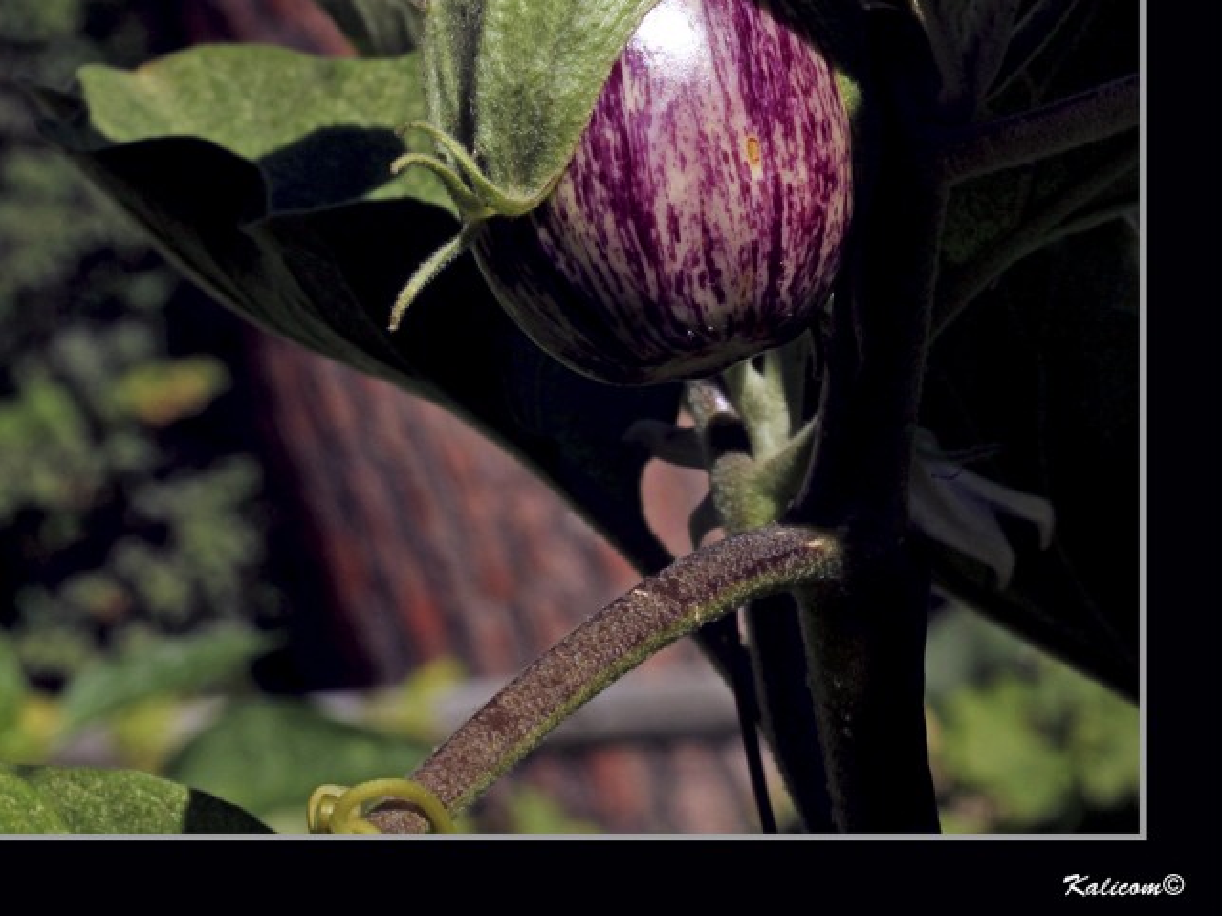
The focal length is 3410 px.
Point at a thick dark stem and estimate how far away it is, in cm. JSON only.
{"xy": [878, 465], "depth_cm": 53.8}
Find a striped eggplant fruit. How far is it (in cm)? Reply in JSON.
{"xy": [689, 196], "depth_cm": 50.5}
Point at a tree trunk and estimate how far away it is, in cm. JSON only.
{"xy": [316, 421], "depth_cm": 254.5}
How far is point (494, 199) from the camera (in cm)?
50.9
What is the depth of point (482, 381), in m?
0.67
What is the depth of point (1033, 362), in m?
0.69
